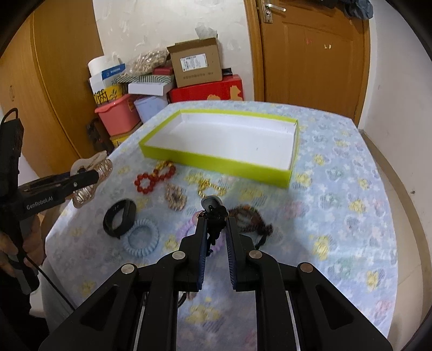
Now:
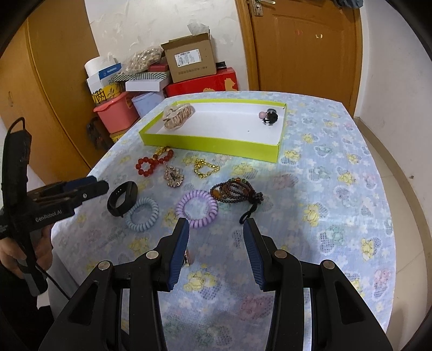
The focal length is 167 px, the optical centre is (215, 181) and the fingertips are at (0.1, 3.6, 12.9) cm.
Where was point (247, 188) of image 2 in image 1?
[256, 217]
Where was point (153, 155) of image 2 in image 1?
[154, 170]
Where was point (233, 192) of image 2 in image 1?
[241, 221]
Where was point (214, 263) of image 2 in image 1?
[218, 297]
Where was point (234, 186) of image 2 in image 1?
[242, 214]
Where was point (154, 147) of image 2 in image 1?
[155, 160]
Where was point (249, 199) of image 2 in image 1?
[258, 230]
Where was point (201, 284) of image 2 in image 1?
[204, 317]
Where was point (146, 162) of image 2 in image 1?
[146, 178]
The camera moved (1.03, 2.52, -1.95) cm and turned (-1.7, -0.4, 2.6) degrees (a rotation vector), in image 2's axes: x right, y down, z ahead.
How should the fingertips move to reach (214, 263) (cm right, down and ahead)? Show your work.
Match in image 1: (218, 297)
Lens distortion: too large to triangulate
Depth by eye ≈ 15.8 cm
Right of the camera ≈ -0.1 cm
Down from the camera ≈ 8.5 cm
From the fingertips = (right, down, depth) − fingertips = (-0.1, 8.5, 15.8) − (0.1, 3.6, 12.9) = (-0.2, 4.9, 2.9) cm
Between the fingers? no
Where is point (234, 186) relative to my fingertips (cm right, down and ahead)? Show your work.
Match in image 1: (242, 214)
Lens distortion: small
Without the rotation = (242, 214) rotated by (1.7, 0.4, -2.6) degrees = (244, 208)
Parallax in y = 208 − 186 = 22 px
Pixels from centre = 208 − 181 = 27 px
Depth = (focal length × move down − pixels from centre × move ahead) ÷ parallax = (167 × 2.52 − 27 × (-1.95)) ÷ 22 = (420.84 − (-52.65)) ÷ 22 = 473.49 ÷ 22 = 21.5 cm
Right of the camera = (x − centre x) × depth ÷ focal length = (234 − 215) × 21.5 ÷ 167 = 2.4 cm
Down from the camera = (y − centre y) × depth ÷ focal length = (186 − 181) × 21.5 ÷ 167 = 0.6 cm
From the fingertips = (right, down, depth) − fingertips = (2.4, 0.6, 21.5) − (0.1, 3.6, 12.9) = (2.3, -3.0, 8.6) cm
Between the fingers? no
